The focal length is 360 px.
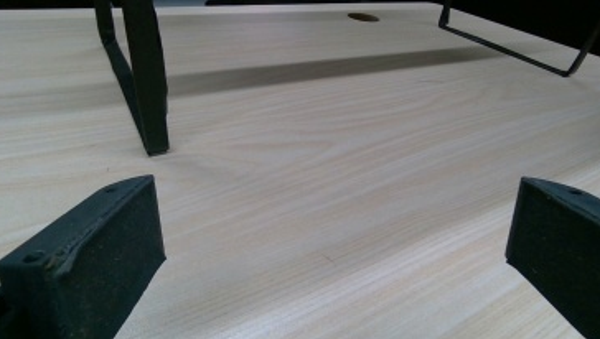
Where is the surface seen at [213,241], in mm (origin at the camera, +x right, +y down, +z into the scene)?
(-40, 33, 164)

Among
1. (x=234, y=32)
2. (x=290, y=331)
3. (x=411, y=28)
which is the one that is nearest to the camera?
(x=290, y=331)

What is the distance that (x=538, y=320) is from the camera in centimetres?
14.8

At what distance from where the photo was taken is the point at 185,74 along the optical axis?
30.6 centimetres

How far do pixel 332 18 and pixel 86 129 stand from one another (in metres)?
0.391

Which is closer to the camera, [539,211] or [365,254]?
[539,211]

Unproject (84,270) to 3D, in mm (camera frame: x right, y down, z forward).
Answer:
(-39, 18, 65)

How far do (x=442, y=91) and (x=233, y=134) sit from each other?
21.1cm

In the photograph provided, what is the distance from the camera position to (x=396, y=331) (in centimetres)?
13.7

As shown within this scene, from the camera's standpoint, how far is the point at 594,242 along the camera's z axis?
0.223 feet

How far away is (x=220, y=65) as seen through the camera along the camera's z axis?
331mm

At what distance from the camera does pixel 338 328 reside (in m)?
0.136

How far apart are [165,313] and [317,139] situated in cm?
14.7

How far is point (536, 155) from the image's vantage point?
258 millimetres

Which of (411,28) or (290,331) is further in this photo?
(411,28)

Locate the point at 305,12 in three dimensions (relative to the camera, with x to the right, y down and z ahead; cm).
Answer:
(0.9, -23.3, 52.9)

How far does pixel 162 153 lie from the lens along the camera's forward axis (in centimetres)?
21.1

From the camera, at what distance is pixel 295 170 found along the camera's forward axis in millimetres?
213

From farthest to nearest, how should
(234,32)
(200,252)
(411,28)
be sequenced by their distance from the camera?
1. (411,28)
2. (234,32)
3. (200,252)

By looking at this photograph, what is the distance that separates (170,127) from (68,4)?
213.9cm

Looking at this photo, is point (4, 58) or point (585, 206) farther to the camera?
point (4, 58)

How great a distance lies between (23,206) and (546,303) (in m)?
0.243

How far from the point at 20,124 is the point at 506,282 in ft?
0.942
